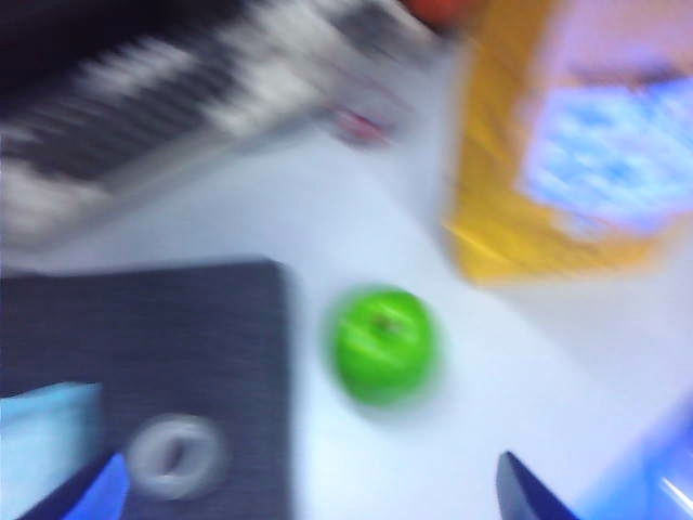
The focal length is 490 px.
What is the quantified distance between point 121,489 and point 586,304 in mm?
364

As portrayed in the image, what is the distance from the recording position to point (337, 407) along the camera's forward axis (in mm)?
343

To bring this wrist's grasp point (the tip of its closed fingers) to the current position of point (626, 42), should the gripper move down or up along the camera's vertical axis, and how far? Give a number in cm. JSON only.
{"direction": "up", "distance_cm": 12.9}

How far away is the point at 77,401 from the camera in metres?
0.322

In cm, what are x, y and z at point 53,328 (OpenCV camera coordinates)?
(-21.7, 4.8, 35.4)

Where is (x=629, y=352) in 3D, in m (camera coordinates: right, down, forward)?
(0.199, 0.066, 0.360)

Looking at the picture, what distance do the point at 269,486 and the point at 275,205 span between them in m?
0.235

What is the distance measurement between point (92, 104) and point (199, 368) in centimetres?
27.7

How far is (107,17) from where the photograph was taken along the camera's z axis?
50.5cm

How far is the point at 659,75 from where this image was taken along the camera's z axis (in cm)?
22.1

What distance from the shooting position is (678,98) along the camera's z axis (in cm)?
23.2

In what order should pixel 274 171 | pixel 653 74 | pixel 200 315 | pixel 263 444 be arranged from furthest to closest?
pixel 274 171 → pixel 200 315 → pixel 263 444 → pixel 653 74

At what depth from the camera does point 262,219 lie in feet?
1.417

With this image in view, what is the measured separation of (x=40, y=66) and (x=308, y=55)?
0.273 meters

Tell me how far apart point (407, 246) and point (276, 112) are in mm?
182

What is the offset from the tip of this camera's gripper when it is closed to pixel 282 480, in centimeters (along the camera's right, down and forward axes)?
(-3.5, 9.5, 20.5)

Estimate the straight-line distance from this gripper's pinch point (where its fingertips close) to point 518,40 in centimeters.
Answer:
19.6

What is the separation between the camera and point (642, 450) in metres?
0.324

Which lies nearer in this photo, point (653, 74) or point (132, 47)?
point (653, 74)

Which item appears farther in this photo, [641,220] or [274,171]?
[274,171]

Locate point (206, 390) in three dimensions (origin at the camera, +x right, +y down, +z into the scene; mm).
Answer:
(-100, 86, 329)

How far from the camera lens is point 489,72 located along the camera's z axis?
243 mm

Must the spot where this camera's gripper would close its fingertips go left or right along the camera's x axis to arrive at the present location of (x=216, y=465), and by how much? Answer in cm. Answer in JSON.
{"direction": "left", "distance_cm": 7.6}

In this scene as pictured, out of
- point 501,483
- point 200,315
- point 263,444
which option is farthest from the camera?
point 200,315

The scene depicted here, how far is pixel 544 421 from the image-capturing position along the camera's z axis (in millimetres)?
335

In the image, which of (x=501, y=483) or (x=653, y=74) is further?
(x=653, y=74)

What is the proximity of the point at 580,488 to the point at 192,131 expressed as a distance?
0.412 m
